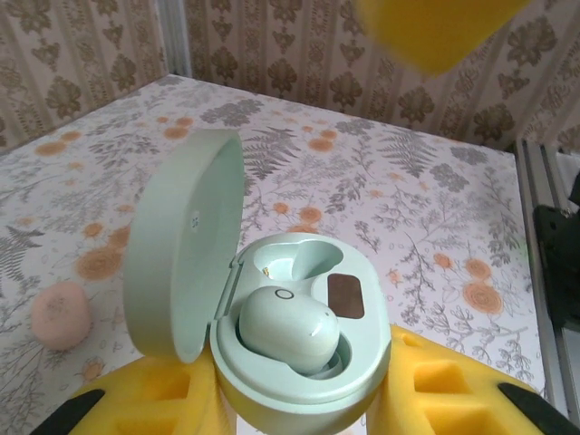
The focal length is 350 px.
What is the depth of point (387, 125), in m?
0.65
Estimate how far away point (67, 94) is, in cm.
60.6
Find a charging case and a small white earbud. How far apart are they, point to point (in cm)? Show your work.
Charging case: pixel (179, 240), depth ≈ 5.2 cm
Small white earbud: pixel (286, 326), depth ≈ 6.8 cm
Gap across the image ≈ 2.3 cm
Depth gap = 6.8 - 5.2 = 1.6 cm
Total distance = sqrt(gap across the image^2 + depth gap^2) = sqrt(2.3^2 + 1.6^2) = 2.8 cm
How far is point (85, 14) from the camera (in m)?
0.59
